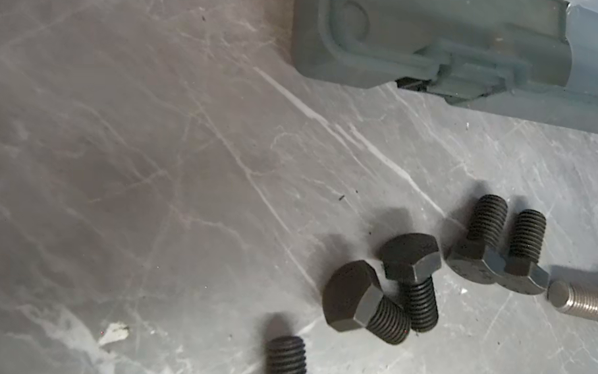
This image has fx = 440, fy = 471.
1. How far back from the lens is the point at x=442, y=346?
7.4 in
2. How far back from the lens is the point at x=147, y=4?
5.9 in
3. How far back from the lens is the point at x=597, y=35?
7.6 in
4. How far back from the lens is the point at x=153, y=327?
6.0 in
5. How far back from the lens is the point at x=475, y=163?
7.6 in
